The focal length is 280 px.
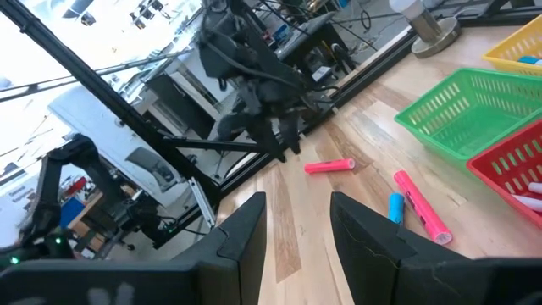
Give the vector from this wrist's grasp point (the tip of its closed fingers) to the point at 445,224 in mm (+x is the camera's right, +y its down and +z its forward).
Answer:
(174, 57, 180)

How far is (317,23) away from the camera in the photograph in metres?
1.112

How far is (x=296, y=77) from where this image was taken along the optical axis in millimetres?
435

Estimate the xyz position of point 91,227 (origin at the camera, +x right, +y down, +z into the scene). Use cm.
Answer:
(-231.0, 94.1, 349.3)

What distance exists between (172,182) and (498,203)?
3623 mm

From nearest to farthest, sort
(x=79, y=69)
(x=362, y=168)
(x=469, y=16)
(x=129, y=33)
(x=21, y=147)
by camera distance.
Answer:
(x=362, y=168) < (x=469, y=16) < (x=79, y=69) < (x=21, y=147) < (x=129, y=33)

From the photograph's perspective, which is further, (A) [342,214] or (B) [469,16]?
(B) [469,16]

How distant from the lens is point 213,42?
1.326ft

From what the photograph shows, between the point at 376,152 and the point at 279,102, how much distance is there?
0.187m

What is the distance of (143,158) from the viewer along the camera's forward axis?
3.468m

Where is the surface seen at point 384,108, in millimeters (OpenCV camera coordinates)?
(227, -92, 555)

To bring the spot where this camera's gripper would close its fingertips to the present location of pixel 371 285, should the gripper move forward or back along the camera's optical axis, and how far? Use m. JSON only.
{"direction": "back", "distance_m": 0.038}

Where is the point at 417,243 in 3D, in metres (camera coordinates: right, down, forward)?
(0.034, 0.021, 0.064)

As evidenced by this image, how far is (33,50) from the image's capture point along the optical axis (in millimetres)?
3106

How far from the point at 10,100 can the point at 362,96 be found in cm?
395.2

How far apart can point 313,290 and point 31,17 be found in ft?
2.594

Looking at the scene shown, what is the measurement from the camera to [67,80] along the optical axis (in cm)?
335.3

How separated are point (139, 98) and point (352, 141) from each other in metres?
4.246

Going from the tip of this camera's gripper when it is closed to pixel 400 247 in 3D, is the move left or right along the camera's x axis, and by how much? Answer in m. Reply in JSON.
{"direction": "right", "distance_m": 0.019}

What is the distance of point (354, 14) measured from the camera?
185.40 inches

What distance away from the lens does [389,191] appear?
381 millimetres

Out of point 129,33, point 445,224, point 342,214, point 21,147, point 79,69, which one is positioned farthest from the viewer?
point 129,33

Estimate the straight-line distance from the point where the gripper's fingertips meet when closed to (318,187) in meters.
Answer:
0.407

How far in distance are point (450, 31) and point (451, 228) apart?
454 mm

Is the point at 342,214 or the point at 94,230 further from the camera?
the point at 94,230

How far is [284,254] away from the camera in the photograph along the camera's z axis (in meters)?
0.435
